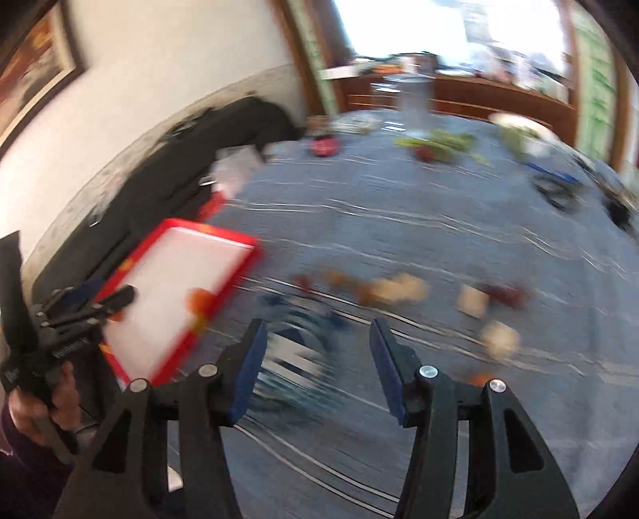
Q: How much farther off is pixel (x=155, y=101) than pixel (x=301, y=245)?
A: Looks like 57.1 cm.
Q: Camera-to-tray at (x=207, y=232) range?
A: 38.1 cm from the camera.
Q: Which of these two is further from the camera: pixel (x=210, y=139), pixel (x=470, y=217)?
A: Pixel (x=210, y=139) is further away.
Q: what is distance of pixel (x=289, y=254) to the camera
A: 32.0 cm or so.
